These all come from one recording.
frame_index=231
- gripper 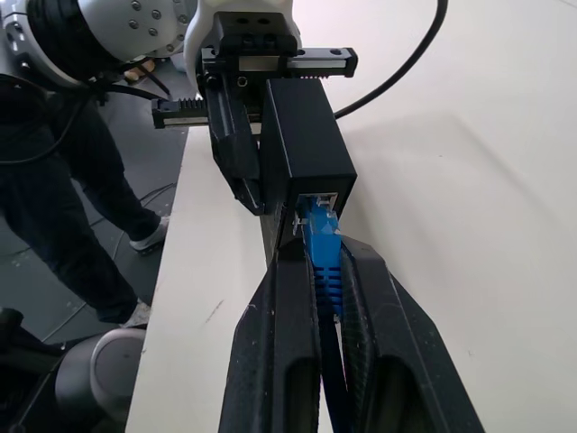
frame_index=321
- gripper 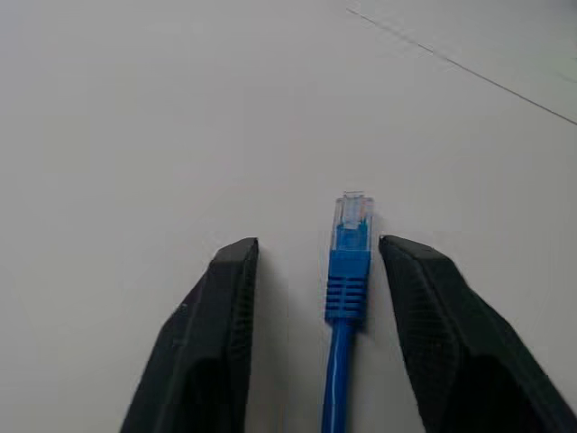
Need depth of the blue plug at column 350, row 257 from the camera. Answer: 97 mm
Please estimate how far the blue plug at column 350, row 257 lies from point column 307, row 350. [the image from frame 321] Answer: 27 mm
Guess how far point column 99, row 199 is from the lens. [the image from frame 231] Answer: 979 mm
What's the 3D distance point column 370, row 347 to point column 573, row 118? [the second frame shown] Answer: 149 mm
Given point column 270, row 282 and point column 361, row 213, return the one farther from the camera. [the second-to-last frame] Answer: point column 361, row 213
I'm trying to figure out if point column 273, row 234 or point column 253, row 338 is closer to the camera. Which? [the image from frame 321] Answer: point column 253, row 338
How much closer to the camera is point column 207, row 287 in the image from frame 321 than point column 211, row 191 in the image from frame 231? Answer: 197 mm
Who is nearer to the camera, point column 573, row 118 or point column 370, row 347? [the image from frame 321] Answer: point column 370, row 347
